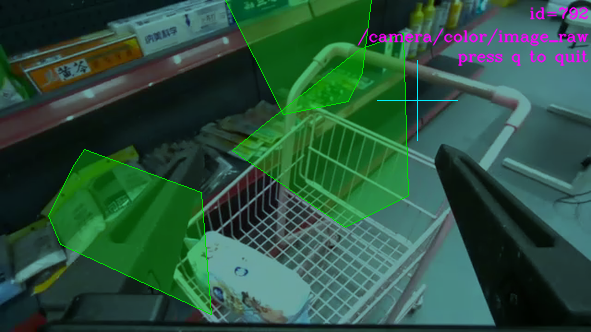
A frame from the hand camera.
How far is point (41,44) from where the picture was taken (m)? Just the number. 0.713
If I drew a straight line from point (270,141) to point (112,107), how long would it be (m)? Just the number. 0.475
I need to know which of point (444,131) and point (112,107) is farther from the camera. point (444,131)
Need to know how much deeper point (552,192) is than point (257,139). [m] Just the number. 0.356
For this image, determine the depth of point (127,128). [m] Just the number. 0.931
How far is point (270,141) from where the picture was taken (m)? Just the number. 1.011
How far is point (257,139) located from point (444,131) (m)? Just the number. 1.248
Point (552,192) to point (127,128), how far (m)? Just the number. 1.780
